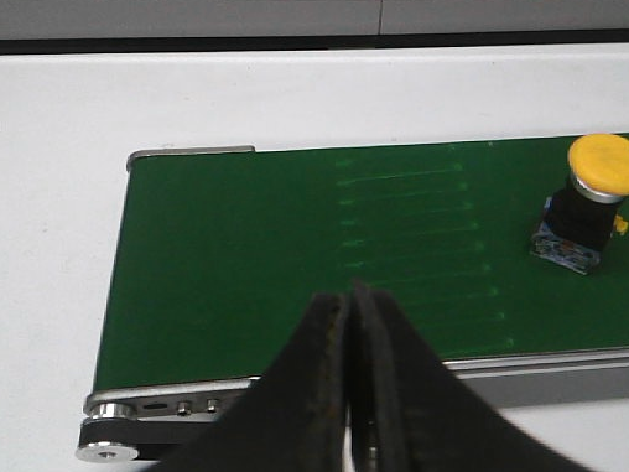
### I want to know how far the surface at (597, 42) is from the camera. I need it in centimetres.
about 55.7 cm

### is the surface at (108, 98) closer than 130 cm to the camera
yes

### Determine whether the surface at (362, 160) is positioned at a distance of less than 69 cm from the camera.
yes

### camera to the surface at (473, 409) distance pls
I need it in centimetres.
about 7.6 cm

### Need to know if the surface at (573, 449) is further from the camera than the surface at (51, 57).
no

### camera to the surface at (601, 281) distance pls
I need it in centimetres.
about 33.0 cm

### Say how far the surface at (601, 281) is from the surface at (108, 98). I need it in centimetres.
about 40.1 cm

